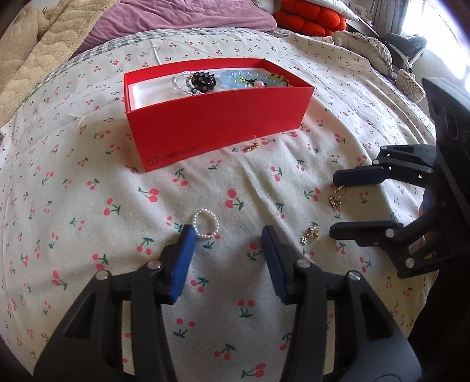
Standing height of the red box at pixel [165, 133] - 5.0cm
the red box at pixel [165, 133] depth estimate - 12.0cm
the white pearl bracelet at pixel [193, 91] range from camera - 13.9cm
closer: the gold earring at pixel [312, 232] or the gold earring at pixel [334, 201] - The gold earring at pixel [312, 232]
